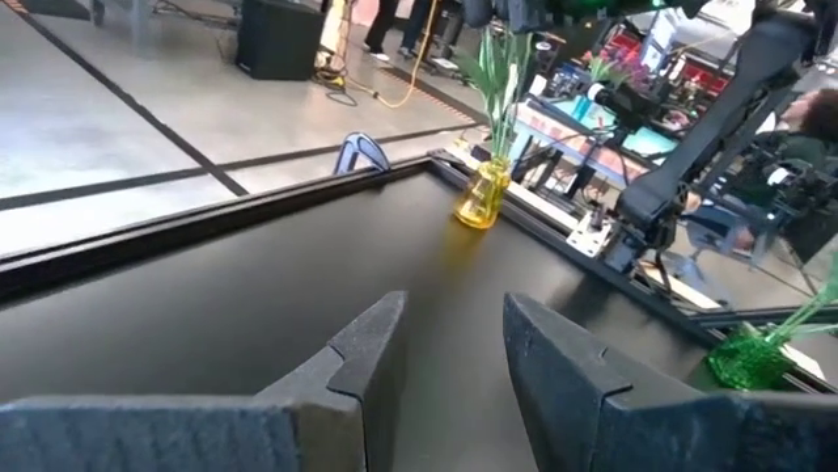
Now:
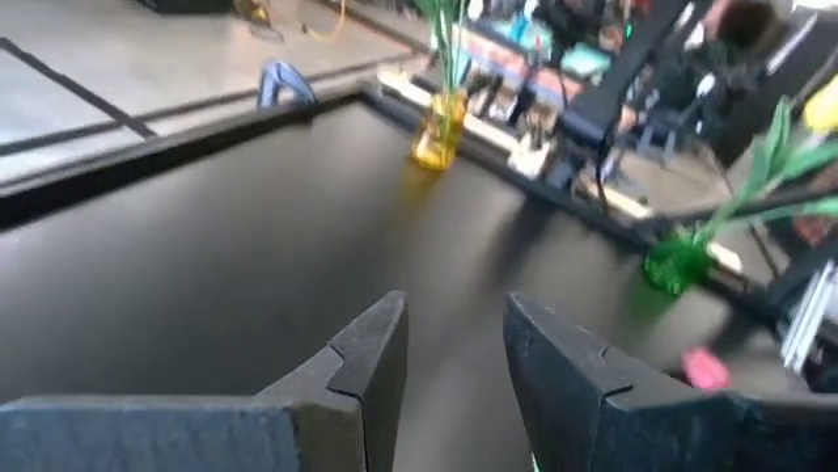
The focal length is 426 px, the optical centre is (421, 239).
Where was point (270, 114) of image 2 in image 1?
[344, 179]
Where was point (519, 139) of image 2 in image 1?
[578, 217]
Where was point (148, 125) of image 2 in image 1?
[229, 173]
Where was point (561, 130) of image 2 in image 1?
[621, 210]
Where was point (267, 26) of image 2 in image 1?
[342, 91]
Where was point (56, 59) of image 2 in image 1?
[163, 112]
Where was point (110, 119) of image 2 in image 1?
[198, 166]
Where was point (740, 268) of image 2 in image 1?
[821, 377]
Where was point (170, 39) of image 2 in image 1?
[258, 100]
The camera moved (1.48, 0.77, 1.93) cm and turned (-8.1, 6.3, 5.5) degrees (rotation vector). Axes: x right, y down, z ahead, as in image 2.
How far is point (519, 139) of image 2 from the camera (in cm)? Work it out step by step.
Match in image 1: (578, 217)
Lens distortion: small
With the camera's turn undone = (578, 217) rotated by (8.1, -6.3, -5.5) degrees = (524, 145)
Parallax in y = 145 - 139 = 6 px, too small to triangulate
Depth: about 81.8 cm
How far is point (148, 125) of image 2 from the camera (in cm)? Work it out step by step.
Match in image 1: (229, 173)
Lens distortion: small
With the camera's turn undone = (229, 173) rotated by (8.1, -6.3, -5.5) degrees = (153, 127)
Parallax in x = 153 - 148 = 5 px, too small to triangulate
Depth: about 192.6 cm
